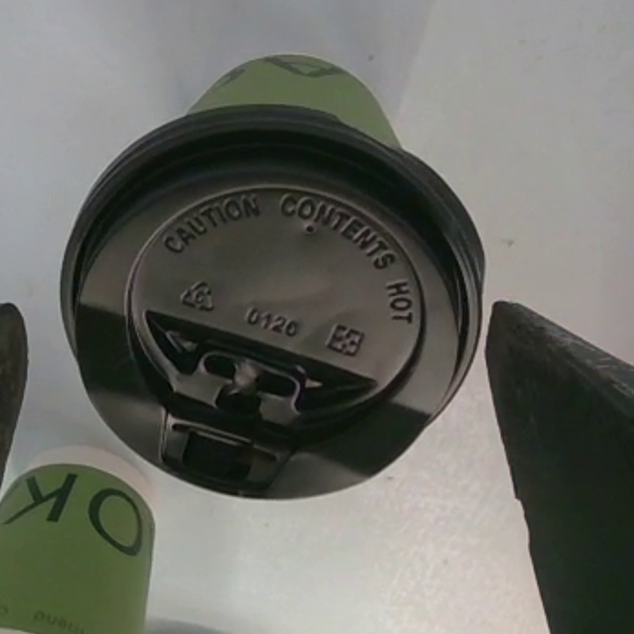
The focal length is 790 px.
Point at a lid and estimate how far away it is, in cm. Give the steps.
Pixel: (273, 280)
Endpoints: (83, 214), (451, 393)
Apparent size = sqrt((451 - 83)**2 + (393 - 214)**2) = 409 px
Physical size ~ 8.5 cm
Depth = focal length * physical size / apparent size = 790 * 8.5 / 409 = 16.4 cm
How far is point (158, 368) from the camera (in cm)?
16.3
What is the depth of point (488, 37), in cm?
24.5
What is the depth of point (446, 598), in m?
0.360
